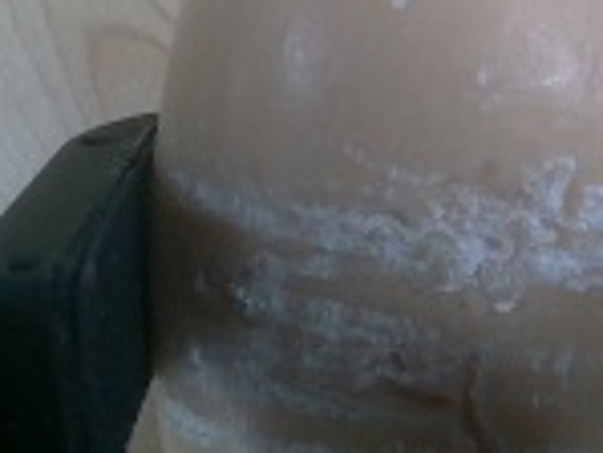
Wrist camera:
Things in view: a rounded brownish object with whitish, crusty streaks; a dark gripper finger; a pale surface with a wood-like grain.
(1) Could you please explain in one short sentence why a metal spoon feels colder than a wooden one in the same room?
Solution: Metal conducts heat away from your hand faster than wood does.
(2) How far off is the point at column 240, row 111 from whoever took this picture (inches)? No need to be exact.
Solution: 3
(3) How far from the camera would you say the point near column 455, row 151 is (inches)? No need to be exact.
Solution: 3
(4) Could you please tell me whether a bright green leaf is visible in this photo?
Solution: No, there is no bright green leaf visible in this photo.
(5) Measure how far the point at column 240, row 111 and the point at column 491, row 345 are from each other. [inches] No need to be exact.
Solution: 1
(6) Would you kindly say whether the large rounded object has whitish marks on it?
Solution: Yes, it has whitish streaks.
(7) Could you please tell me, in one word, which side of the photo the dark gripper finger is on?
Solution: Left.
